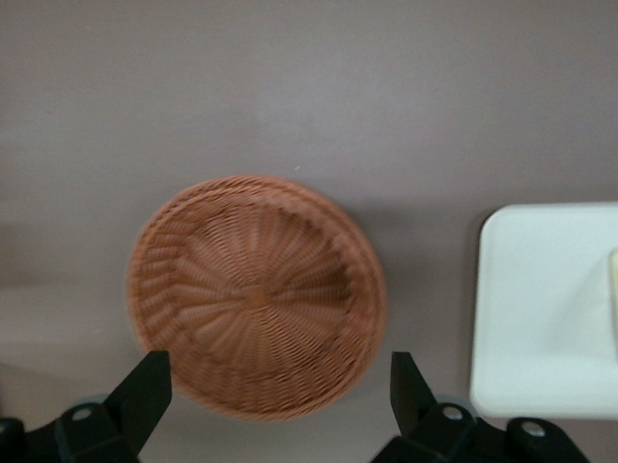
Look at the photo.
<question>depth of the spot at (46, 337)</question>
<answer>0.507 m</answer>
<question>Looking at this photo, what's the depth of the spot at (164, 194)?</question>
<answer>0.453 m</answer>
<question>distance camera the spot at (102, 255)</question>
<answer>0.476 m</answer>
